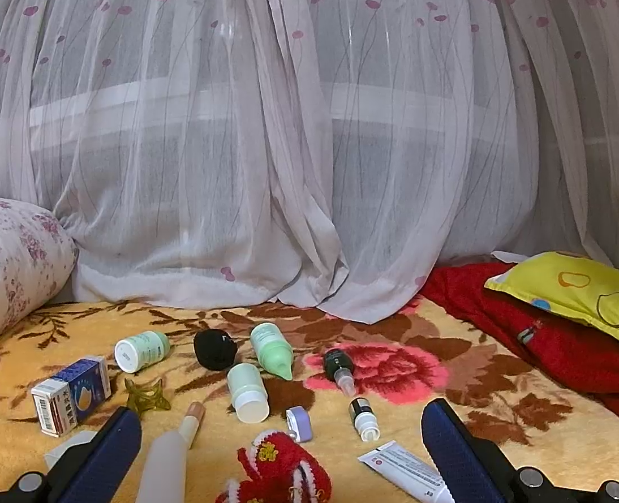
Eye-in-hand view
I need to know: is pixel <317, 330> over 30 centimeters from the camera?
yes
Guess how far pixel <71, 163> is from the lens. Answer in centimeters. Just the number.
65.6
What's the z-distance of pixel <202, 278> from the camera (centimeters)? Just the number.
71.4
